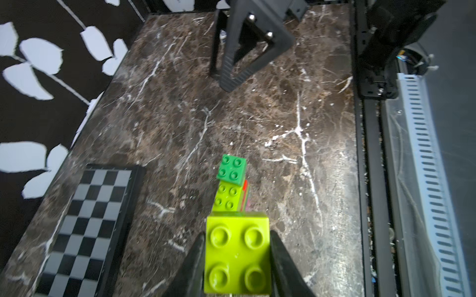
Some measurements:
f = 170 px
Input: Before I do anything, I need to know how wide the green toy block @ <232, 170> is.
A: 23 mm
B: 50 mm
C: 34 mm
Output: C: 34 mm
Input: Estimate the camera's range to the chequered board @ <85, 251>.
A: 616 mm
B: 1184 mm
C: 320 mm
D: 167 mm
Output: C: 320 mm
Input: Give me the range from the camera to the green toy block @ <232, 170>.
A: 210 mm
B: 312 mm
Output: A: 210 mm
Input: how far is the lime green block @ <237, 245> from the green toy block @ <232, 170> in real life
A: 63 mm
B: 131 mm
C: 272 mm
D: 564 mm
Output: B: 131 mm
